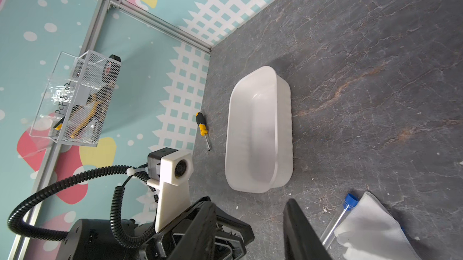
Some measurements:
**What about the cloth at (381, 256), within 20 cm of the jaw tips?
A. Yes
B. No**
B.

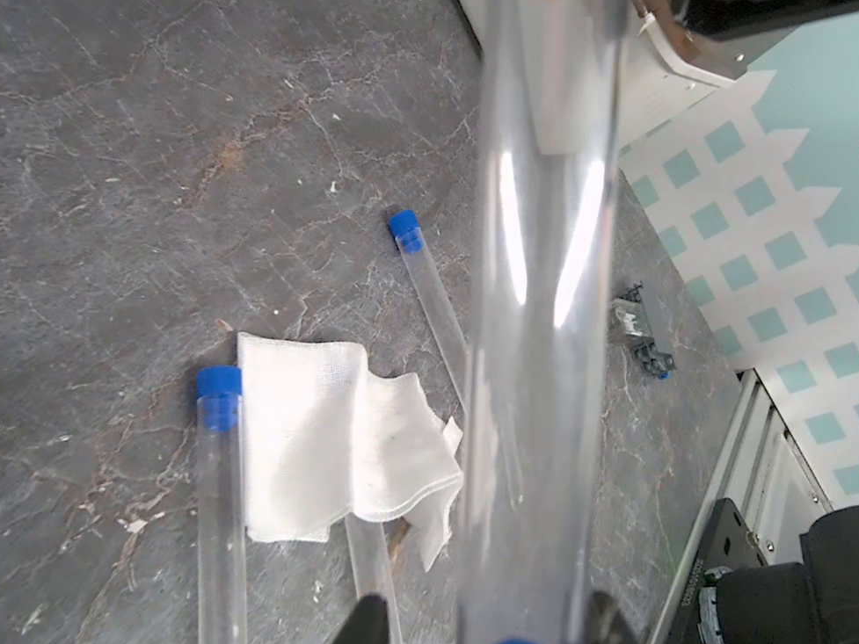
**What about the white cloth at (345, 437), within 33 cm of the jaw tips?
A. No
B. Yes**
B.

